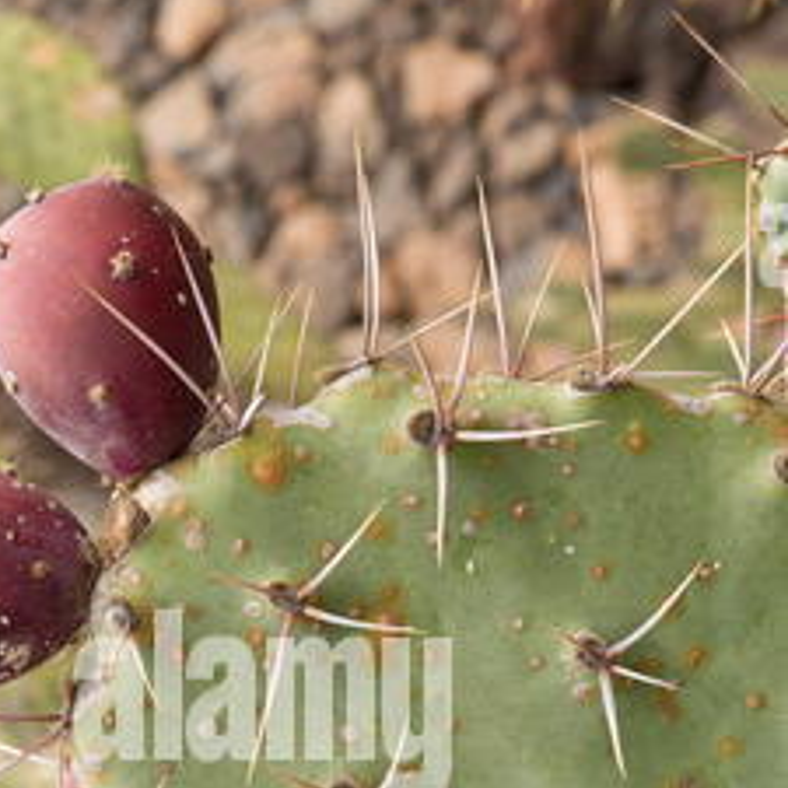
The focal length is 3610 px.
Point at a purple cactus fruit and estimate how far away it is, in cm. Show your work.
Location: (103, 323)
Endpoints: (61, 187), (145, 471)
Size in the image = sqrt((145 - 61)^2 + (471 - 187)^2) = 296 px
Real size ≈ 6.0 cm
Distance = focal length * real size / size in the image = 3610 * 6.0 / 296 = 73.2 cm
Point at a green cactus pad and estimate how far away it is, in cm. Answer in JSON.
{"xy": [19, 96], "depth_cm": 118.5}
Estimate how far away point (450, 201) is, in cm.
147.6
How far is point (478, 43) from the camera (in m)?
1.480
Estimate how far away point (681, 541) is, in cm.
74.6
